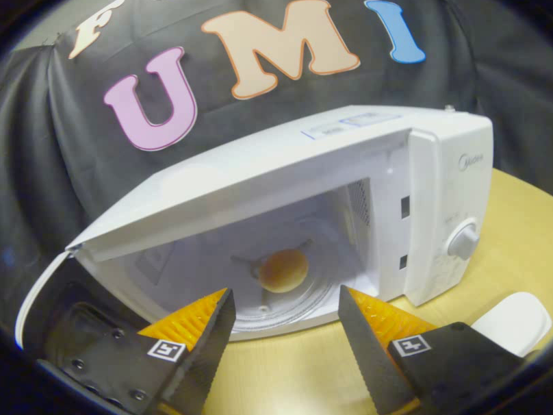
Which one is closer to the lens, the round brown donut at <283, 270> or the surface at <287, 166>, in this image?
the surface at <287, 166>
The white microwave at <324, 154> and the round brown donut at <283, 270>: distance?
23 centimetres
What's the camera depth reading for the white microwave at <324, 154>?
14 centimetres
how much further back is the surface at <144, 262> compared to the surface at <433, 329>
20 centimetres
